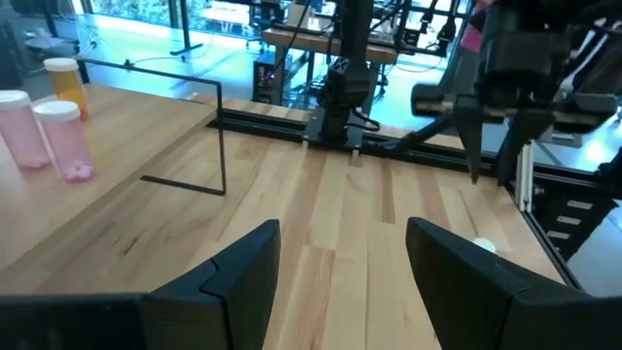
> Tell me if the bottle at x=20, y=132 is further right than the fingers.
A) Yes
B) No
B)
> Is 20 inches more than the distance from the fingertips to the white cap at x=54, y=111?
A) Yes
B) No
A)
> Find how much the bottle at x=20, y=132 is above or below the end effector axis, per the wrist camera.
0.2 inches up.
> I need the approach-axis distance from the fingertips to the bottle at x=20, y=132.
A) 3.8 inches
B) 5.8 inches
B)
